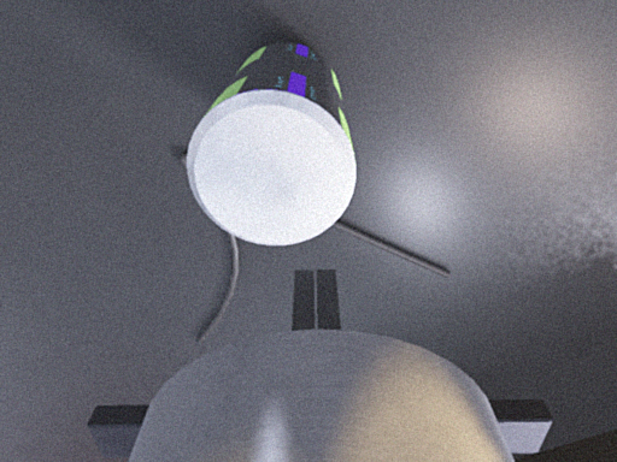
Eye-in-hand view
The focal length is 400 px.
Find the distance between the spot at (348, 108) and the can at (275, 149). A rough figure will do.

Around 0.13m

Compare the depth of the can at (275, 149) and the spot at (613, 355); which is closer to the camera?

The can at (275, 149)

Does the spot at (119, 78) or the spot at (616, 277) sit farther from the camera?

The spot at (616, 277)

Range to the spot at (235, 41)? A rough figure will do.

Around 0.24m

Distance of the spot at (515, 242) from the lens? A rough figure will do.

Around 0.32m

